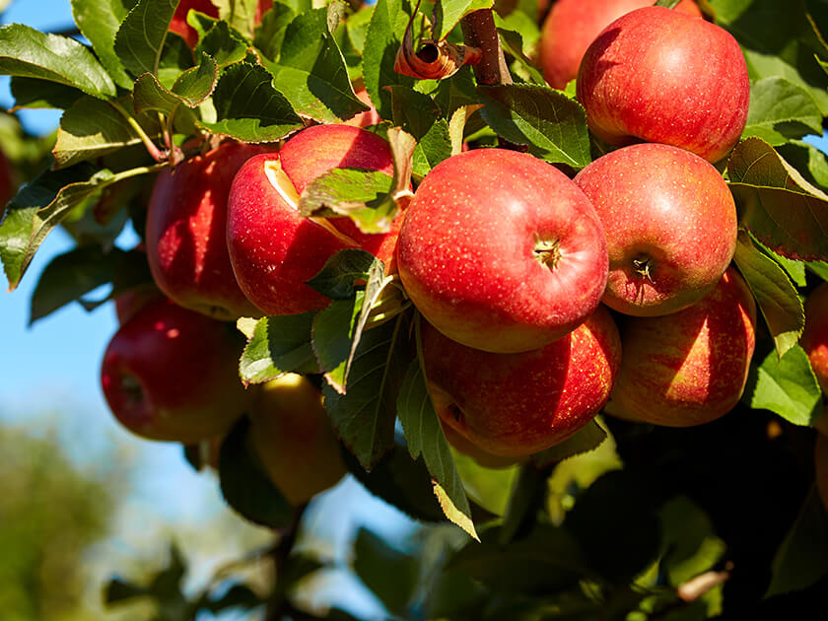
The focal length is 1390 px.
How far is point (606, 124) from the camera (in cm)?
51.9
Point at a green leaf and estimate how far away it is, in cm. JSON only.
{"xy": [433, 447], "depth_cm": 48.9}
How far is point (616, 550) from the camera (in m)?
0.70
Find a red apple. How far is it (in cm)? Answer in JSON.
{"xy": [502, 251], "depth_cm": 44.7}
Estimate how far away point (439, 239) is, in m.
0.45
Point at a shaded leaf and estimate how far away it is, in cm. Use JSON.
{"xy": [30, 60], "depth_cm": 55.5}
